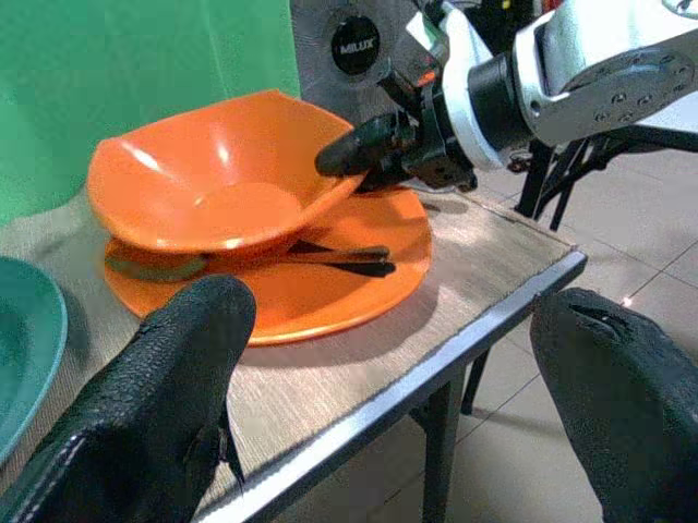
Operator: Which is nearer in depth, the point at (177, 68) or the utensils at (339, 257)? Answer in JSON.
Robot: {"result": "utensils at (339, 257)"}
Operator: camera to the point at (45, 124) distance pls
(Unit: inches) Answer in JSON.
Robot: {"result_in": 13.7}
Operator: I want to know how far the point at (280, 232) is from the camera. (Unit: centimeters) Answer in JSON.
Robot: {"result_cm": 23.7}
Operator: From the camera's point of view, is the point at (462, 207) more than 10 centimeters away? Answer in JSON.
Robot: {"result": true}
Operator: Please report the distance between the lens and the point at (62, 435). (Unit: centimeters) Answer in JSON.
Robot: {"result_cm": 5.4}
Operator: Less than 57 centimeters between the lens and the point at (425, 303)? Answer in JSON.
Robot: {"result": true}
